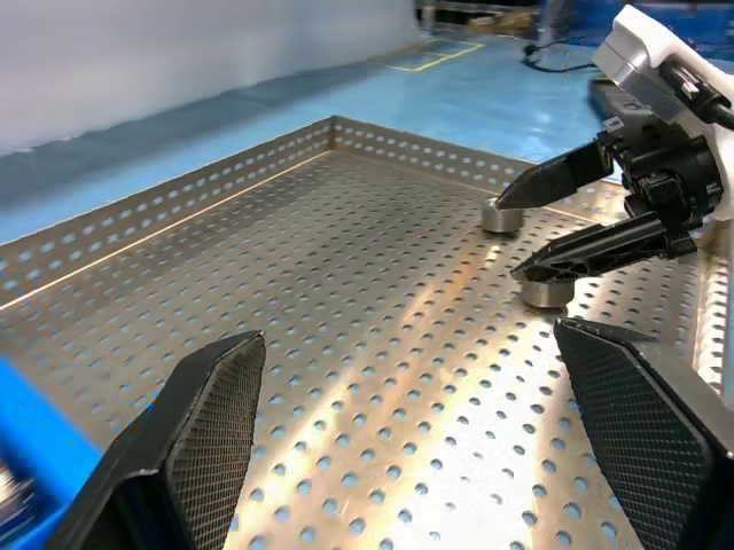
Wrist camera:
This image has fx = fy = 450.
**Question:** For this image, is point <180, 299> less than 6in away from the camera?
**Answer:** Nope

**Question:** distance from point <155, 410> to point <510, 311>, in inches? A rough figure will do.
**Answer:** Around 11in

**Question:** Point <510, 311> vs point <341, 148>: is the first one farther from the camera?
**Answer:** Nope

**Question:** Work out how far point <154, 193> is from the camera's viewpoint. Use inches. A rough figure will do.
**Answer:** Around 15in

**Question:** Tell me the distance from the camera to point <474, 342>. Use inches. A rough figure will do.
**Answer:** Around 11in

**Question:** whether point <651, 131> is farther from the viewer than point <155, 410>
**Answer:** Yep

